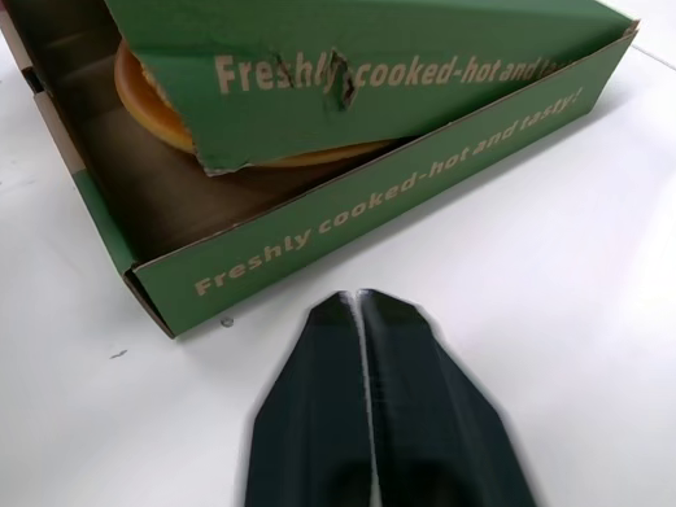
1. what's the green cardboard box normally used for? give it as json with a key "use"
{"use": "holding and carrying hot takeaway food"}
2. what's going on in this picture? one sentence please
a dark two-fingered gripper points at a partly open green cardboard box with a round, golden-brown edged item inside, sitting on a white surface.
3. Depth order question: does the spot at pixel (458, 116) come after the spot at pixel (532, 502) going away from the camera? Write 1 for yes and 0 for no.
1
